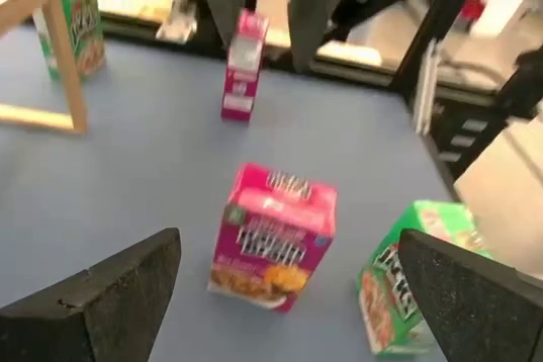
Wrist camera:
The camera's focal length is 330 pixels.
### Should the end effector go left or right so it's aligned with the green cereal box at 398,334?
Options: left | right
right

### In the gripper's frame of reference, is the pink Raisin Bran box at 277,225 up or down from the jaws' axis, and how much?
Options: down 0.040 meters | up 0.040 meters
down 0.040 meters

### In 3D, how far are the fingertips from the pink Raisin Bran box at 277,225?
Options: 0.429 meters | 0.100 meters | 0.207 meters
0.100 meters

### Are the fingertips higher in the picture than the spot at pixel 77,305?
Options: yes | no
yes

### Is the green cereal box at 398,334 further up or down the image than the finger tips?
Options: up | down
down

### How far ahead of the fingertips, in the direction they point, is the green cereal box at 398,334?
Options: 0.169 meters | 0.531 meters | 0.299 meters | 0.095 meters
0.095 meters

